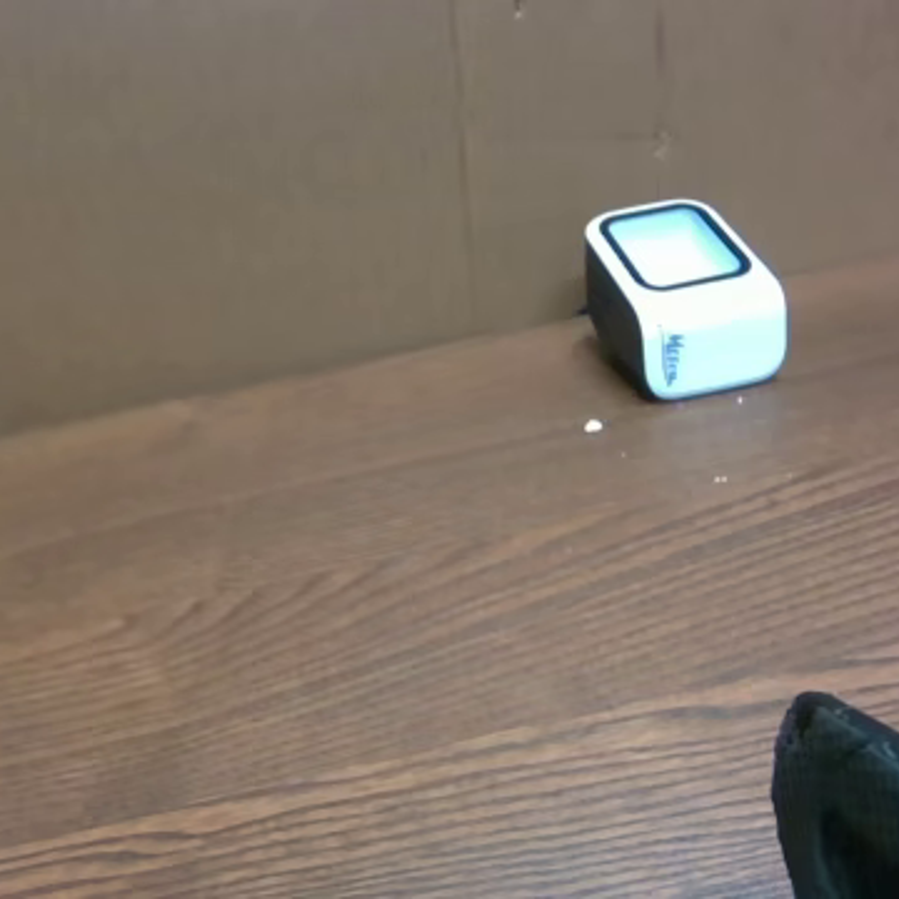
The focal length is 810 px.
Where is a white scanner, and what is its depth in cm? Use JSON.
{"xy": [682, 298], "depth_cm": 47.9}
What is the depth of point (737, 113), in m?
0.58
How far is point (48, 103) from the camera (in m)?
0.54
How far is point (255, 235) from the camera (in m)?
0.59
